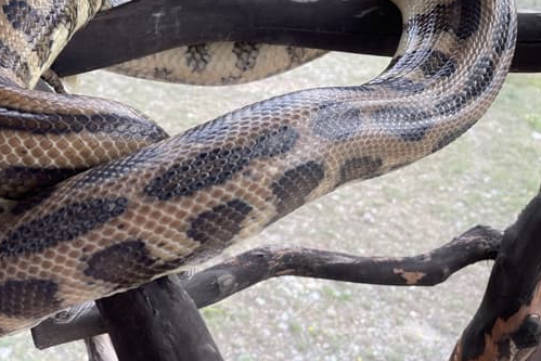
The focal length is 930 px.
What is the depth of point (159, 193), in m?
0.542
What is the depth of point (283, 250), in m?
0.791
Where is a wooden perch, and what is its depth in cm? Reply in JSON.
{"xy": [299, 266], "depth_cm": 79.0}
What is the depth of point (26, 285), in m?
0.550
